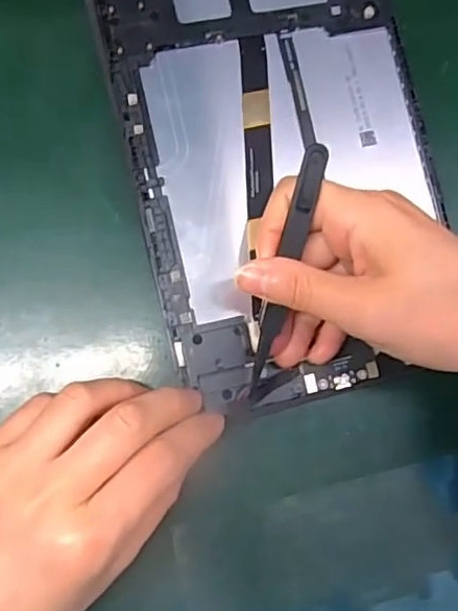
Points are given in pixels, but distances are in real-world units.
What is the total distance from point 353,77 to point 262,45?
0.164 ft

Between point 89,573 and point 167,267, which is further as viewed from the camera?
point 167,267

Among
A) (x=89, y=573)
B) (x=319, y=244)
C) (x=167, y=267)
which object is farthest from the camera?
(x=167, y=267)

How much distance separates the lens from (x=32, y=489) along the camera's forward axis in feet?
0.724

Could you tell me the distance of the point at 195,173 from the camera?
0.292 m

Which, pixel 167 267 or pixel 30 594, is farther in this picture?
pixel 167 267

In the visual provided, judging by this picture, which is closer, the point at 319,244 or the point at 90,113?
the point at 319,244

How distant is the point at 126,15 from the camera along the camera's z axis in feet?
0.966

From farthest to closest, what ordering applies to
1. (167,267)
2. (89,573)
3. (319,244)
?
(167,267) → (319,244) → (89,573)

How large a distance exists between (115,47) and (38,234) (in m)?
0.100

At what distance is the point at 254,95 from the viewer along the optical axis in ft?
0.978

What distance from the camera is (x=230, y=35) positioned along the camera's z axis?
300 mm

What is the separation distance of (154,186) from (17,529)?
0.162 m

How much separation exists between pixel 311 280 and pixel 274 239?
3.0 cm

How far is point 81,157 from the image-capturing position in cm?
30.5

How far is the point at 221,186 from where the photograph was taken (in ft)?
0.957

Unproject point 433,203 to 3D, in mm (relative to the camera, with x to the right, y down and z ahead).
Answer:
(106, -53, 299)

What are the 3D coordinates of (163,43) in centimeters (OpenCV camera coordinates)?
(-3.3, -13.2, 29.6)

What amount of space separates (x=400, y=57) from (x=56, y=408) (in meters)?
0.244

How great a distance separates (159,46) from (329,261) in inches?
5.56

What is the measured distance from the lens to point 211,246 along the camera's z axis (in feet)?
0.943

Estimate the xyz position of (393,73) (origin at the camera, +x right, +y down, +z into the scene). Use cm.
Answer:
(8.7, -12.2, 30.6)

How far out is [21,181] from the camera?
0.305 metres
